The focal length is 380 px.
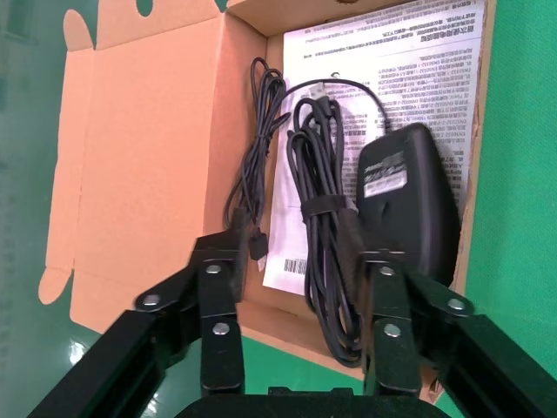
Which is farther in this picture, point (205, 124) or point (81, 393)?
point (205, 124)

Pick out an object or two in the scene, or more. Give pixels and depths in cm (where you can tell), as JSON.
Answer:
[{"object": "mouse", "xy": [411, 196], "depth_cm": 20.8}, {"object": "white sheet", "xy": [406, 78], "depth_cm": 24.3}, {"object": "data cable", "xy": [326, 219]}]

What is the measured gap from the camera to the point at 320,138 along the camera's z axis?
24.8 centimetres

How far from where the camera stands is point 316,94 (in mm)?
280

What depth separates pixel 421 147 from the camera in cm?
20.9

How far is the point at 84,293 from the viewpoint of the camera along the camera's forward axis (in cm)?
41.2

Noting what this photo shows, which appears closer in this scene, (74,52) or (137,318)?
(137,318)

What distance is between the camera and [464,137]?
0.22m

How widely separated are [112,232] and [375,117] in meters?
0.28

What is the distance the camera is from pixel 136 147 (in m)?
0.37

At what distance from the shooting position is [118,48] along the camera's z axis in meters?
0.39

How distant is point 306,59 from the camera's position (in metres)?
0.29

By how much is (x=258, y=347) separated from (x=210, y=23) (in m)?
0.27

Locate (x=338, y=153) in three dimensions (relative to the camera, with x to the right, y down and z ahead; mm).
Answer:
(38, -36, 246)

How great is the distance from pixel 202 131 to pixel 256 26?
0.09m

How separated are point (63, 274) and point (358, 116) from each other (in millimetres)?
385

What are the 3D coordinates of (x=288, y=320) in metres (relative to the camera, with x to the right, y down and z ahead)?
(0.007, 0.081, 0.272)

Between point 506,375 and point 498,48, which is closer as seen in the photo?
point 506,375
